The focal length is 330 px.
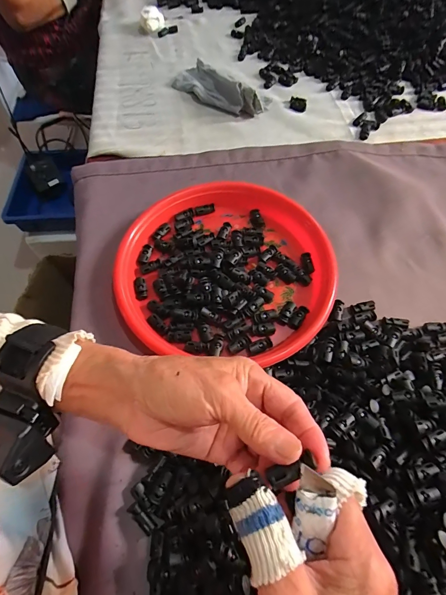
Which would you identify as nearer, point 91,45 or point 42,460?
point 42,460

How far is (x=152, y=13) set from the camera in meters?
0.672

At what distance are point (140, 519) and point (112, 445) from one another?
6.9cm

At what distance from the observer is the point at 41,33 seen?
30.80 inches

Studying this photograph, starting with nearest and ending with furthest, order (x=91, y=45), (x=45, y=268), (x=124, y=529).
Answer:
(x=124, y=529) → (x=45, y=268) → (x=91, y=45)

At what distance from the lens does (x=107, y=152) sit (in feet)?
1.690

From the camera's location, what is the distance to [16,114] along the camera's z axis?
3.131ft

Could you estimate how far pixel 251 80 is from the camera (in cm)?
61.0

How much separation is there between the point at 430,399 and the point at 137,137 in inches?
21.23

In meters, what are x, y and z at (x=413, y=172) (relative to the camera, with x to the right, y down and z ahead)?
(0.282, -0.184, 0.485)

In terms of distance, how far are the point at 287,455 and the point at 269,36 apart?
30.33 inches

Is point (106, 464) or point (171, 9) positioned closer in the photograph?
point (106, 464)

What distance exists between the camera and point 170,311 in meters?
0.376

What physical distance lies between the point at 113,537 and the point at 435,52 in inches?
34.11

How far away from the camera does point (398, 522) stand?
0.842ft

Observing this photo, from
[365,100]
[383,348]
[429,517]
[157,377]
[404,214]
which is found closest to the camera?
[157,377]

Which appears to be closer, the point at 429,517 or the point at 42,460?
the point at 42,460

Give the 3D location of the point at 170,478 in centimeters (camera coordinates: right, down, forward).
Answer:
(-4.7, 16.3, 29.6)

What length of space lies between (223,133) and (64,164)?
538 millimetres

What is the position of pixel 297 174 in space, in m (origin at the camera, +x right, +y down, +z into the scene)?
(0.112, -0.184, 0.495)

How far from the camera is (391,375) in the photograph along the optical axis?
32.6cm

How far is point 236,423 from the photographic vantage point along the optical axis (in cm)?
18.5

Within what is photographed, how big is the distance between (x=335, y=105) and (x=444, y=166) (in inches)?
8.14
